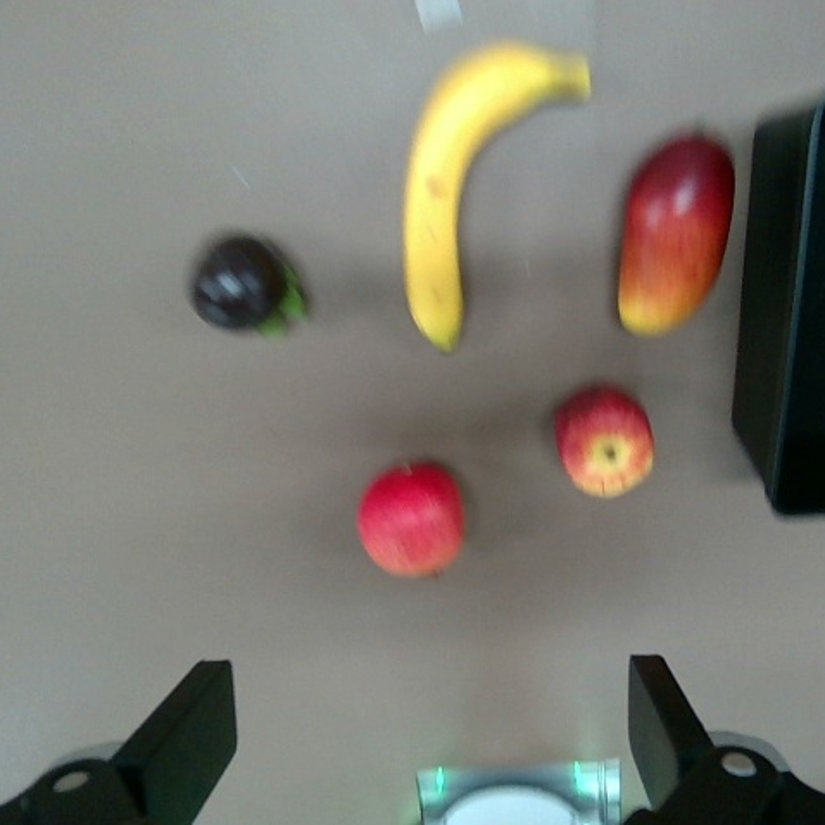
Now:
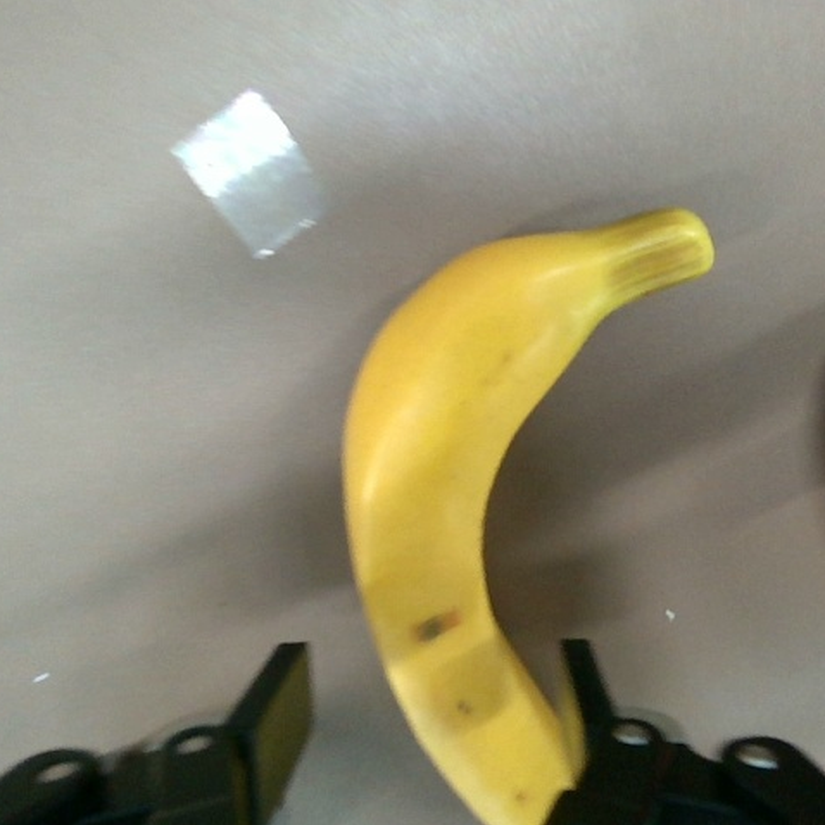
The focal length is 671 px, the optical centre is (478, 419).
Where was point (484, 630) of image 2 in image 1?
[448, 199]
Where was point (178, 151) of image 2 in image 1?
out of view
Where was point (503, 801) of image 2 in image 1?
[425, 291]
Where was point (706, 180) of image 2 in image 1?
[603, 54]
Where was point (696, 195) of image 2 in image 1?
[597, 59]
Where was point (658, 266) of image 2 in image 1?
[569, 73]
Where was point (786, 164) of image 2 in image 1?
[636, 61]
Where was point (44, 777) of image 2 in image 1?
on the gripper
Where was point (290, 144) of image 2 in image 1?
out of view
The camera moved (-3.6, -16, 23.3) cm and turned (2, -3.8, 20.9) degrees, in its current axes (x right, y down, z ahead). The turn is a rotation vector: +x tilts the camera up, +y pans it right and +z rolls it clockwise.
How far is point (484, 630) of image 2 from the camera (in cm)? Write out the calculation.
In image 1: (448, 199)
Lens distortion: small
Corrected for the turn = (448, 199) rotated by (-2, 3.8, -20.9) degrees = (420, 242)
Shift in y = 242 - 630 = -388 px
Pixels from centre = 242 - 419 = -177 px
Depth = (focal length * move down - pixels from centre * move ahead) / shift = (671 * (-16) - (-177) * 23.3) / (-388) = (-10736 - (-4124.1)) / (-388) = -6611.9 / (-388) = 17.0 cm
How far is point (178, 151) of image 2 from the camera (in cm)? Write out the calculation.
In image 1: out of view, so can't triangulate
Depth: about 15.3 cm
